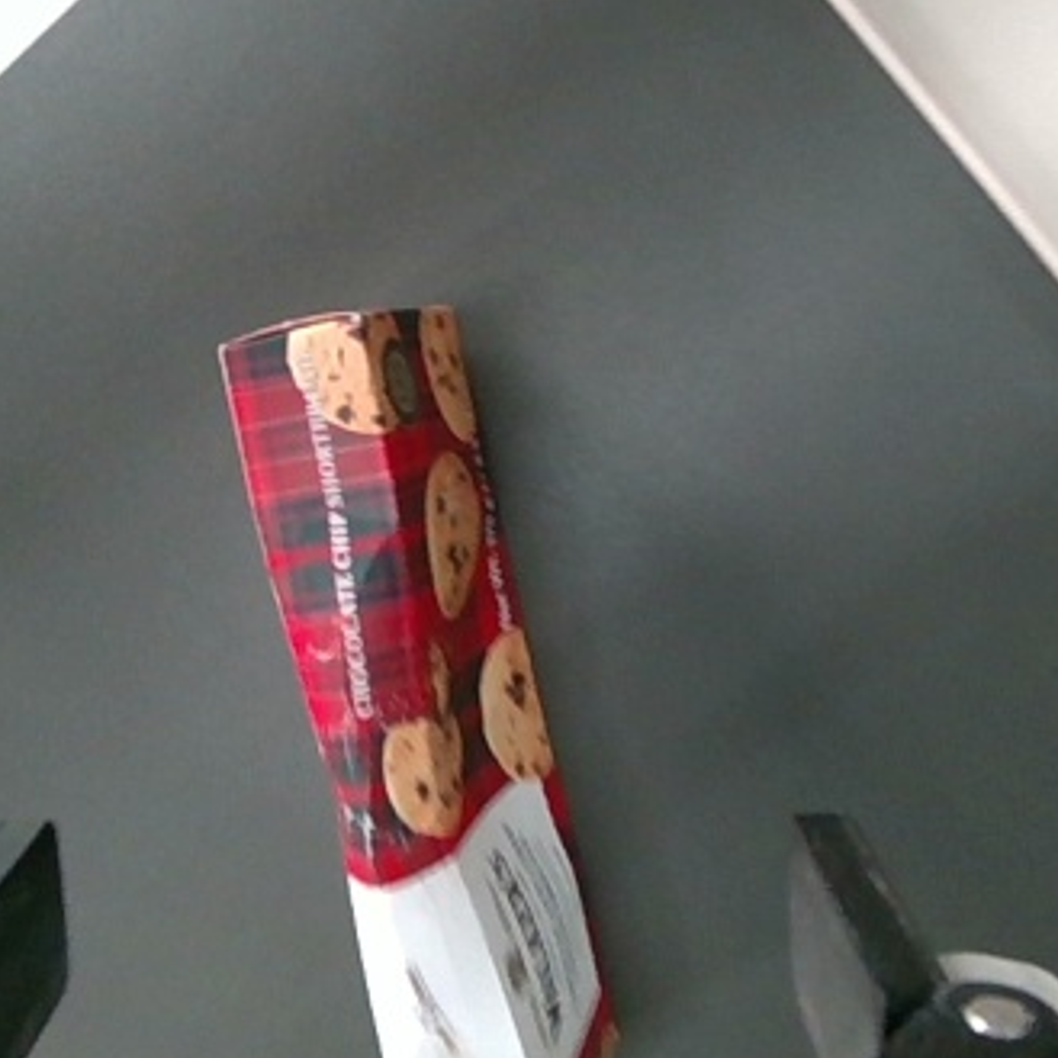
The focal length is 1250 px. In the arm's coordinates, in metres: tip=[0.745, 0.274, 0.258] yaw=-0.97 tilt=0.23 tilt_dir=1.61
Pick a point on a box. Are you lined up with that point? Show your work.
Box: pixel (419, 699)
Going straight down, the gripper lands at: (611, 558)
Offset right in the image ≈ -0.039 m
Offset up in the image ≈ -0.025 m
Image right, in the arm's axes = (cos(yaw), sin(yaw)) = (cos(-0.97), sin(-0.97)) = (0.565, -0.825)
Image up, in the arm's axes = (-sin(yaw), cos(yaw)) = (0.825, 0.565)
Move = offset right × image right + offset up × image up = -0.039 × (0.565, -0.825) + (-0.025) × (0.825, 0.565) = (-0.043, 0.018) m
Goal = tip + move = (0.745, 0.274) + (-0.043, 0.018) = (0.702, 0.292) m
Length of the move = √((-0.043)² + 0.018²) = 0.047 m
Lined up (within 0.02 m)? 0.047 ≥ 0.02, so no
